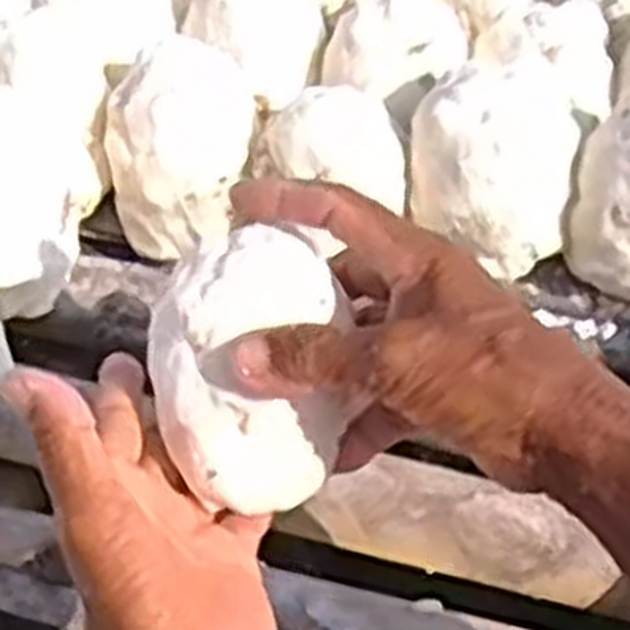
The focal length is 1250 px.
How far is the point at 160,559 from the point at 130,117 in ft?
0.948

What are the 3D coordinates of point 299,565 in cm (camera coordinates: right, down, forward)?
(-0.7, 11.6, 57.5)

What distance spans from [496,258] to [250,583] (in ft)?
0.823

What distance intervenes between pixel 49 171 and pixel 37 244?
0.136 feet

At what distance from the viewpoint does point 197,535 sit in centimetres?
47.6

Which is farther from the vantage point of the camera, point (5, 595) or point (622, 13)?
point (622, 13)

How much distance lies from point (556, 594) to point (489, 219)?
184 mm

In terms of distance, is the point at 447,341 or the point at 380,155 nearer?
the point at 447,341

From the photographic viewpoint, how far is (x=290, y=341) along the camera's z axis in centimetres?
45.0

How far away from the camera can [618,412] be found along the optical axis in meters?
0.410

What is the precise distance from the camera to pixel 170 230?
663 millimetres

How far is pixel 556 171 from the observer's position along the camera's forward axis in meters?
0.641

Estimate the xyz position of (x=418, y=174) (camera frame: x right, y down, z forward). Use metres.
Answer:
(0.051, -0.070, 0.641)

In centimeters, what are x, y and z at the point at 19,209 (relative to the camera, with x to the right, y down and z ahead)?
(-14.3, -5.1, 59.8)

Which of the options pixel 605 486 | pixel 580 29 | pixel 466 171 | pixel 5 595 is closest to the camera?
pixel 605 486

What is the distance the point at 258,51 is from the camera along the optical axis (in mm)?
689

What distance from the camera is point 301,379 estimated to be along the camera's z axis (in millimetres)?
443

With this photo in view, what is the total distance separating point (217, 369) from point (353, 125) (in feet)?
0.726

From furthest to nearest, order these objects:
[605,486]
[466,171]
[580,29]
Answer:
[580,29] > [466,171] > [605,486]

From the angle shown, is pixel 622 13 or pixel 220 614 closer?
pixel 220 614

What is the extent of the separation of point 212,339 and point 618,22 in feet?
1.208

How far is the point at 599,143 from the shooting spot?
2.061ft

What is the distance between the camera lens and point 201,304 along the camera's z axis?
18.30 inches
